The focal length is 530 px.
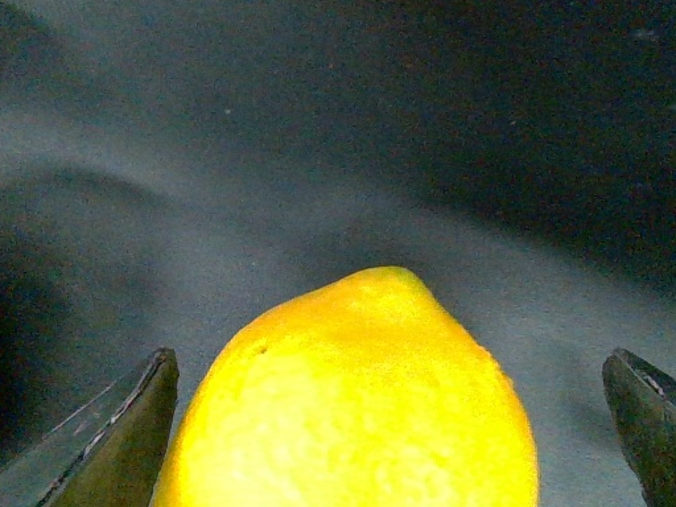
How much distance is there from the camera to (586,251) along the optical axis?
12.5cm

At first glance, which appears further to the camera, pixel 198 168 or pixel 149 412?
pixel 198 168

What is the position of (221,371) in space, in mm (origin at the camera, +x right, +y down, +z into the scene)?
(-19, 19, 85)

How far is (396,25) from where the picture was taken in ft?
0.435

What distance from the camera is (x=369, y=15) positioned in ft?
0.438

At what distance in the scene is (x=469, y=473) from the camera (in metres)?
0.072

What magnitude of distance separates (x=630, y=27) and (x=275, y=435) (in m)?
0.123

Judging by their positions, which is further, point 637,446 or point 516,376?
point 516,376

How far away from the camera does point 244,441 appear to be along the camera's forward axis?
2.92 inches

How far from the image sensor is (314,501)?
0.228 ft

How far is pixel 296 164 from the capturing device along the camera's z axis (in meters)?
0.136

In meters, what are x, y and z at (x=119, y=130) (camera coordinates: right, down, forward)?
(-0.060, -0.034, 0.144)

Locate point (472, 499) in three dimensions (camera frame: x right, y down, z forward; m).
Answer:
(0.018, 0.033, 0.071)

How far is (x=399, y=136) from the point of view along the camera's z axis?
0.433 feet

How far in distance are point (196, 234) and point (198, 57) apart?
0.048 metres

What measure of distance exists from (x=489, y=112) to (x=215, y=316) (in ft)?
0.284

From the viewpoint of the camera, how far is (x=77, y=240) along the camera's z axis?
0.145 m

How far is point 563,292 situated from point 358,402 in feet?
0.242

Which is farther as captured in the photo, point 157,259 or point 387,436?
point 157,259

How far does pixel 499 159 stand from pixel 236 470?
3.69 inches

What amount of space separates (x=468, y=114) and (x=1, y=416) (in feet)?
0.493
